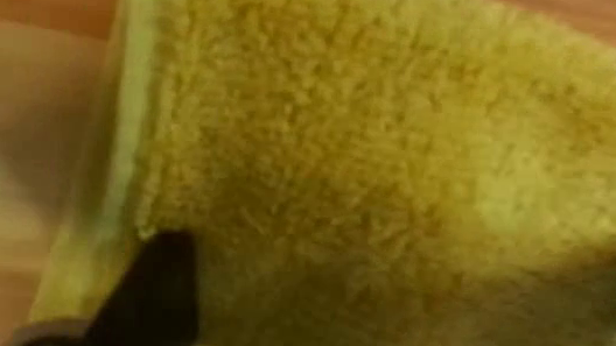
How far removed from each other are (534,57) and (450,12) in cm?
1.6

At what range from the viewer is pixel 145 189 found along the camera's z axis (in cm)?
13.8

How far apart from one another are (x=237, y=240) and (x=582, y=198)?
58 mm

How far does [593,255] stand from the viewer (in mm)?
148

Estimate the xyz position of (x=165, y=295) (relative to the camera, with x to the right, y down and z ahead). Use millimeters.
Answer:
(-22, 18, 128)

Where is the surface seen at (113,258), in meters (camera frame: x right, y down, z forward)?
(-0.032, 0.014, 0.141)

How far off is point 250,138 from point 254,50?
0.047ft

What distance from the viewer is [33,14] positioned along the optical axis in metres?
0.133

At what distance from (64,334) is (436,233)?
0.203 ft

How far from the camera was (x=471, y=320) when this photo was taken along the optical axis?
5.83 inches

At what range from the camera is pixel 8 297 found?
0.150m

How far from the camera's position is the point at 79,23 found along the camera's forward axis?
13.5 cm

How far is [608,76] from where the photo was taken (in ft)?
0.460

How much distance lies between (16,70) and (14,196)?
0.86 inches

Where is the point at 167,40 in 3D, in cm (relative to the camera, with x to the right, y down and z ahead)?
(-2.2, -2.1, 13.0)

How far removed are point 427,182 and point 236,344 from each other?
0.044m

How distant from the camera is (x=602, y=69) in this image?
140 mm

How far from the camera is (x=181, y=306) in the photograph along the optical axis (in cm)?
13.6
